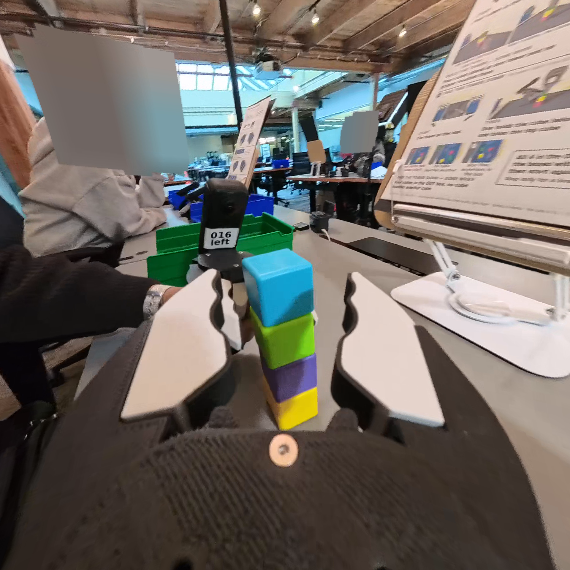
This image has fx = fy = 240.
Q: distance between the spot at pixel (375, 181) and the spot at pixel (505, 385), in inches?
Approx. 80.3 in.
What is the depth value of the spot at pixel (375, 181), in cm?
Approx. 197.8 cm.
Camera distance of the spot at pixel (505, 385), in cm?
Approx. 25.5 cm.
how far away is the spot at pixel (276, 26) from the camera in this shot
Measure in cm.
Approx. 471.4 cm.
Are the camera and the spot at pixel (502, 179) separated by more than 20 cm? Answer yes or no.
Yes.
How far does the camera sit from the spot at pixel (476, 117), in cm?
Approx. 28.3 cm.
